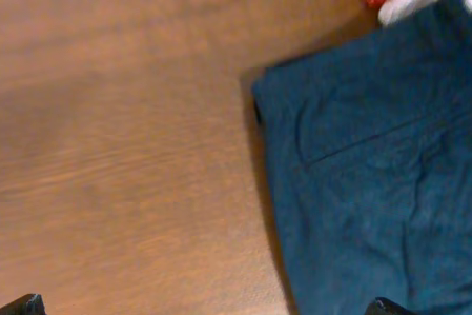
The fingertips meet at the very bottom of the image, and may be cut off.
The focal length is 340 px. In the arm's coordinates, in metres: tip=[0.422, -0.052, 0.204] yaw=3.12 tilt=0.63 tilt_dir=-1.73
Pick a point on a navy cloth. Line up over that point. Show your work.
Navy cloth: pixel (404, 126)
Where the gripper would land: (181, 274)
Error right in the picture: about 0.198 m
Error up in the picture: about 0.130 m
Picture right, in the arm's axes = (cos(yaw), sin(yaw)) = (cos(3.12), sin(3.12)) = (-1.000, 0.022)
Picture up, in the arm's axes = (-sin(yaw), cos(yaw)) = (-0.022, -1.000)
Move = error right * picture right + error up * picture up = 0.198 * (-1.000, 0.022) + 0.130 * (-0.022, -1.000) = (-0.201, -0.126) m
New position = tip + move = (0.422, -0.052) + (-0.201, -0.126) = (0.221, -0.178) m
Distance to move = sqrt((-0.201)^2 + (-0.126)^2) = 0.237 m
Lined up to begin with (within 0.02 m)? 0.237 >= 0.02, so no
